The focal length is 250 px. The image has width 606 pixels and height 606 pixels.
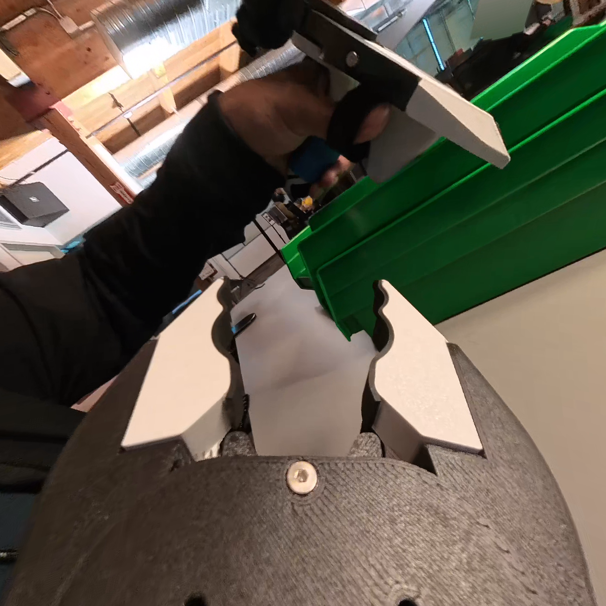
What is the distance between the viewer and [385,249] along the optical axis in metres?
0.190

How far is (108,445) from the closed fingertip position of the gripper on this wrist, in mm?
114

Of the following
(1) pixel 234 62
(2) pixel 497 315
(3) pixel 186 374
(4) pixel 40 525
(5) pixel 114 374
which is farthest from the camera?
(1) pixel 234 62

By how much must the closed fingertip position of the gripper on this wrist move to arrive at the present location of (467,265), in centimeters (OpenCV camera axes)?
(12.6, -1.4, 3.9)

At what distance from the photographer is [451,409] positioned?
68mm

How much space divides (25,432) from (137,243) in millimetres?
198

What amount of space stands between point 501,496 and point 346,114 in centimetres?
18.9

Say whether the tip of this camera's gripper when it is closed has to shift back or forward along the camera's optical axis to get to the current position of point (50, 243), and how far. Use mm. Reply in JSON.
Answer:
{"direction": "forward", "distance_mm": 3199}

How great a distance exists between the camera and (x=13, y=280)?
0.878 ft

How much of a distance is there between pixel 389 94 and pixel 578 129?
11.2 cm

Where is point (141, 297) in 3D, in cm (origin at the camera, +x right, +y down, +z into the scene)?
(-18.7, -0.6, 29.6)

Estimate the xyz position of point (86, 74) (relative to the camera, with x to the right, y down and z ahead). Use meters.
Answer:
(-1.977, -2.092, 2.326)

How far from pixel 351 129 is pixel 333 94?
29 mm

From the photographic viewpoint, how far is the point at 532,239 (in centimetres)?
17.8

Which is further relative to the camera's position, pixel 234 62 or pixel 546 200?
pixel 234 62

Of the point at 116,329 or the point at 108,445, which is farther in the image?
the point at 116,329

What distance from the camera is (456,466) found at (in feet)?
0.186

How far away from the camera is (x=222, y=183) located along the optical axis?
0.216 m

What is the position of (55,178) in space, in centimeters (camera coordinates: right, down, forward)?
(-334.2, -167.8, 342.7)

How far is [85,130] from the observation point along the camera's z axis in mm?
3215

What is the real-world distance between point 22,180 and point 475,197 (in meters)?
4.684

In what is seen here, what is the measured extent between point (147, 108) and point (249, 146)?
550.6cm

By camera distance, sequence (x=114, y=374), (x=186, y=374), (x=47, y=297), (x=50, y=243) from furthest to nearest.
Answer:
(x=50, y=243), (x=114, y=374), (x=47, y=297), (x=186, y=374)

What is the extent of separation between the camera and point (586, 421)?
4.61 inches

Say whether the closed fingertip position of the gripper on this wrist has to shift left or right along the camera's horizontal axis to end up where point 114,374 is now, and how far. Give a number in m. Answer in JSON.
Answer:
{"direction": "left", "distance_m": 0.240}

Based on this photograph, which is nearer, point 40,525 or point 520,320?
point 40,525

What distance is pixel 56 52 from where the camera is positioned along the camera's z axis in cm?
223.2
